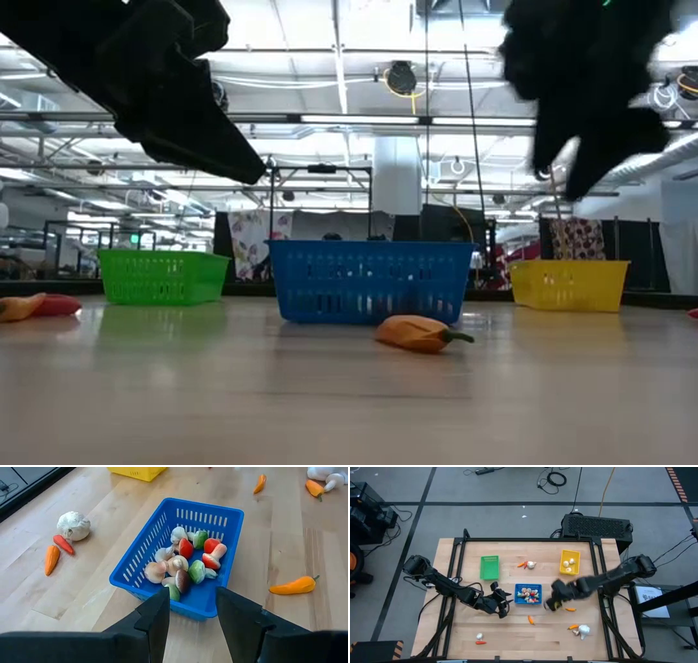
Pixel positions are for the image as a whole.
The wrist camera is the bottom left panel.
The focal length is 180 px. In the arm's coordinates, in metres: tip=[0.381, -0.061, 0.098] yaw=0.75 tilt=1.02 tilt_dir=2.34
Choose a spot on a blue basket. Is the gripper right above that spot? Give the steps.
Blue basket: at (179, 560)
Where the gripper would land: (186, 643)
Error right in the image ≈ -0.006 m
Error up in the image ≈ 0.090 m
Image right, in the arm's axes = (cos(yaw), sin(yaw)) = (cos(0.75), sin(0.75)) = (0.732, 0.682)
Image up, in the arm's axes = (-sin(yaw), cos(yaw)) = (-0.682, 0.732)
Move = error right × image right + error up × image up = -0.006 × (0.732, 0.682) + 0.090 × (-0.682, 0.732) = (-0.066, 0.062) m
Target = tip + move = (0.381, -0.061) + (-0.066, 0.062) = (0.315, 0.001) m
Length of the move = √((-0.066)² + 0.062²) = 0.091 m
Lined up (within 0.02 m)? 0.091 ≥ 0.02, so no
